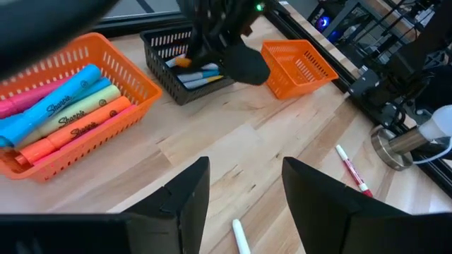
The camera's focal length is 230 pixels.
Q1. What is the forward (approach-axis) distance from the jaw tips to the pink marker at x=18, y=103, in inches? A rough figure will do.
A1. 5 in.

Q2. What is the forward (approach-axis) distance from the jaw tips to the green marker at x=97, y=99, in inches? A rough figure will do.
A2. 6 in.

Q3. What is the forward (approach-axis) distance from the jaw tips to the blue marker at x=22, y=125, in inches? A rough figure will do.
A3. 4 in.

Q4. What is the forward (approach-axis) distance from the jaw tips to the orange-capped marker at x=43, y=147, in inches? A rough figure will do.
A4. 4 in.

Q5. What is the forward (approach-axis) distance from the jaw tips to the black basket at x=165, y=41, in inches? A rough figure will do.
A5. 11 in.

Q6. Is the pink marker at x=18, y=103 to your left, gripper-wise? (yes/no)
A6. Yes.

